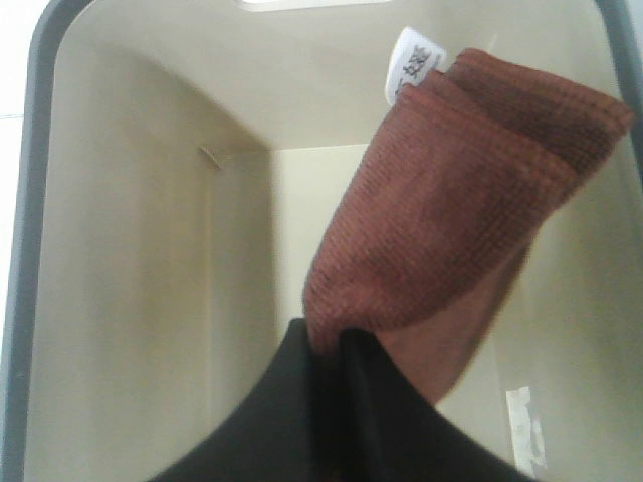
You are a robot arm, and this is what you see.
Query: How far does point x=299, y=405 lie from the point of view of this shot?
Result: Roughly 80 mm
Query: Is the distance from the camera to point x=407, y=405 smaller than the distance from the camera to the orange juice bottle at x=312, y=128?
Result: Not in frame
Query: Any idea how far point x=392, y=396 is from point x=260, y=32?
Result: Roughly 234 mm
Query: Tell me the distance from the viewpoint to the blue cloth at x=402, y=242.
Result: Blue cloth not visible
